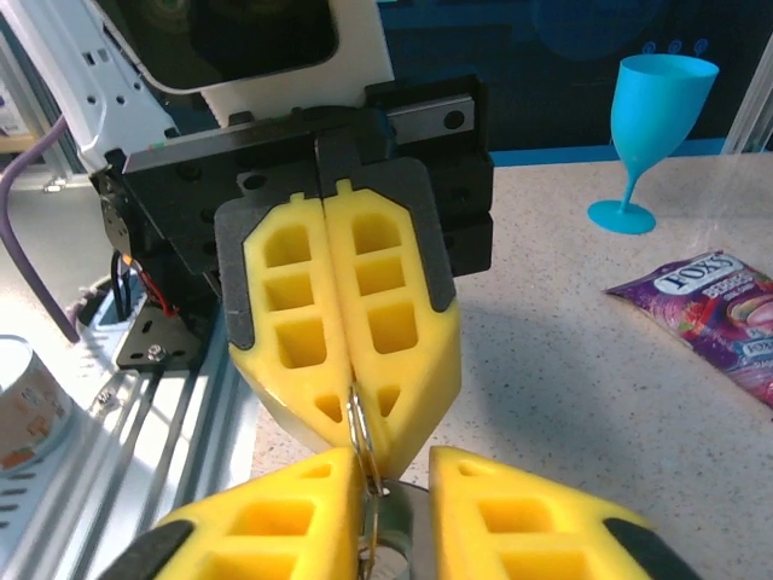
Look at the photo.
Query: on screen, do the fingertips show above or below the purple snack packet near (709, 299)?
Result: below
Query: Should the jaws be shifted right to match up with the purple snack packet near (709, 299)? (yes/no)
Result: yes
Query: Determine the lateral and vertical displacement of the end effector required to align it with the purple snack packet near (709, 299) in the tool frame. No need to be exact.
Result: 0.27 meters to the right and 0.10 meters down
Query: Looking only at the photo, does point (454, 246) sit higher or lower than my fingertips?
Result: higher
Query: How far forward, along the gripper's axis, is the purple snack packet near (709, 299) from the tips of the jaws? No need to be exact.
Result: ~0.28 meters
